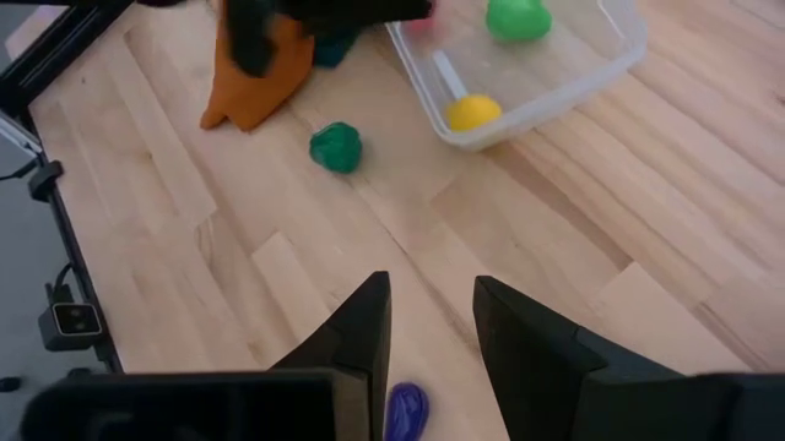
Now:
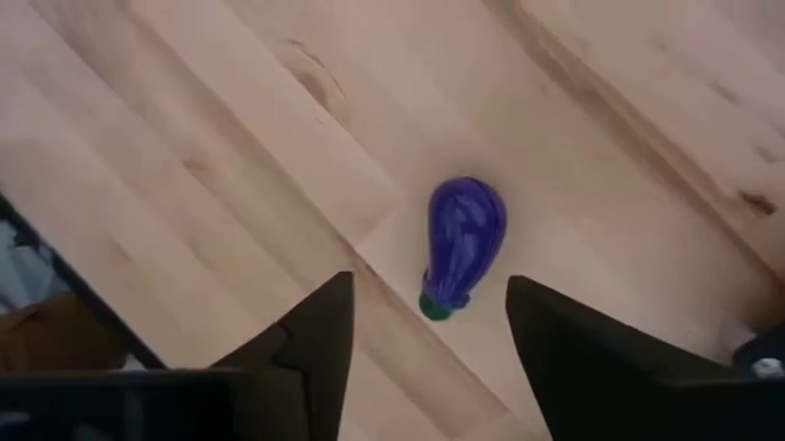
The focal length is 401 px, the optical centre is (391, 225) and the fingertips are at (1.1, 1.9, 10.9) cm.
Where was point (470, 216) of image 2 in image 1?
[408, 405]
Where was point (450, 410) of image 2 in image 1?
out of view
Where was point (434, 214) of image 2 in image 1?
[391, 401]
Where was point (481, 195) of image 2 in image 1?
[416, 393]
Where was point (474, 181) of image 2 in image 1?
[413, 386]
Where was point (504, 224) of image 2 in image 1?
[427, 410]
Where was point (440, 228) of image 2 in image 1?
[392, 411]
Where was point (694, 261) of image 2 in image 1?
out of view
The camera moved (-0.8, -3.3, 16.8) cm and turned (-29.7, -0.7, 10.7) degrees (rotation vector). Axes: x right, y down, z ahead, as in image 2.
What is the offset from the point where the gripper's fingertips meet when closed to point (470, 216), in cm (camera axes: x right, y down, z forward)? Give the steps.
Same point in image 1: (408, 405)
Lens distortion: small
With the camera's turn undone = (408, 405) rotated by (29.7, 0.7, -10.7) degrees = (423, 181)
Parallax in x = 423 - 470 = -47 px
Pixels from centre = 423 - 391 = 32 px
Depth = (focal length · move right - pixels from centre · move ahead) / parallax = (401 · (-0.8) - 32 · 16.8) / (-47) = (-320.8 - 537.6) / (-47) = -858.4 / (-47) = 18.3 cm
Right of the camera = (x - centre x) · depth / focal length = (470 - 391) · 18.3 / 401 = 3.6 cm
Down from the camera = (y - centre y) · depth / focal length = (216 - 225) · 18.3 / 401 = -0.4 cm
Offset = (right, down, depth) - fingertips = (3.6, -0.4, 18.3) - (1.1, 1.9, 10.9) = (2.5, -2.3, 7.4) cm
Would closing now pinch that exact spot? no
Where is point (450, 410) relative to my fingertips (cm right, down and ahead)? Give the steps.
Same point in image 1: out of view, so can't triangulate
Depth by eye ≈ 23.8 cm
Right of the camera = (x - centre x) · depth / focal length = (450 - 391) · 23.8 / 401 = 3.5 cm
Down from the camera = (y - centre y) · depth / focal length = (410 - 225) · 23.8 / 401 = 11.0 cm
Offset = (right, down, depth) - fingertips = (3.5, 11.0, 23.8) - (1.1, 1.9, 10.9) = (2.4, 9.1, 12.9) cm
Would closing now pinch that exact spot? no
